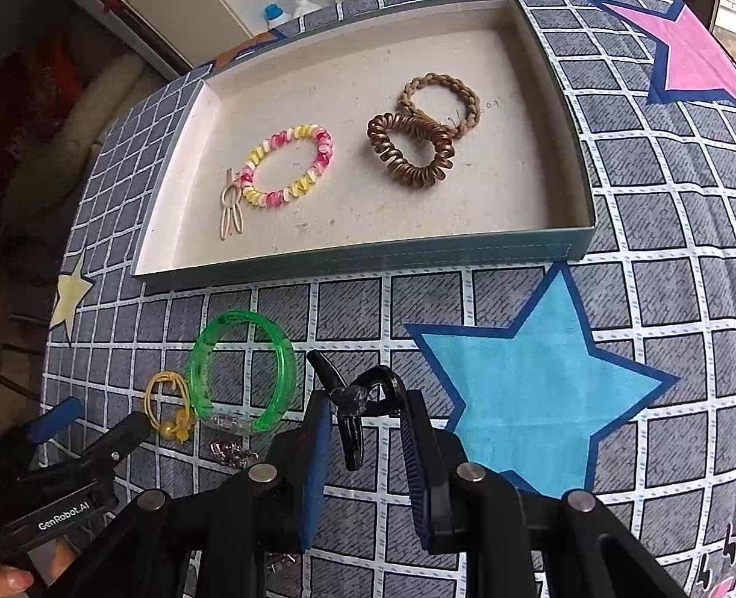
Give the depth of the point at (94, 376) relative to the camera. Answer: ~27.5 cm
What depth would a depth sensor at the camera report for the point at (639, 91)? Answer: ~16.9 cm
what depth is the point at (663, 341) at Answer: ~13.6 cm
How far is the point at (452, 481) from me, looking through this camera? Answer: ~7.4 cm
